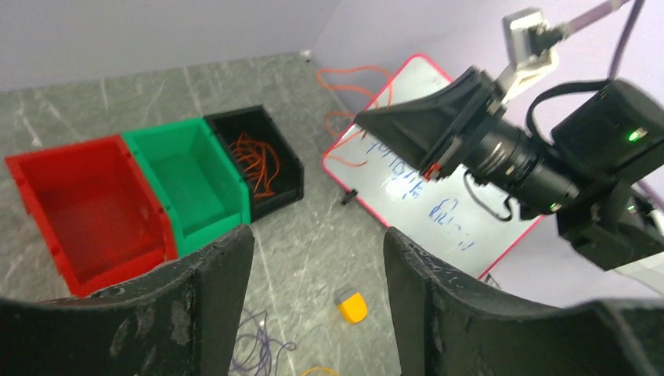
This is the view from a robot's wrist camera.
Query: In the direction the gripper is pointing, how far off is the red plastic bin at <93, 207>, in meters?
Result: 0.189
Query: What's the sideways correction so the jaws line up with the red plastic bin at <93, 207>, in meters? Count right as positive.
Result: -0.323
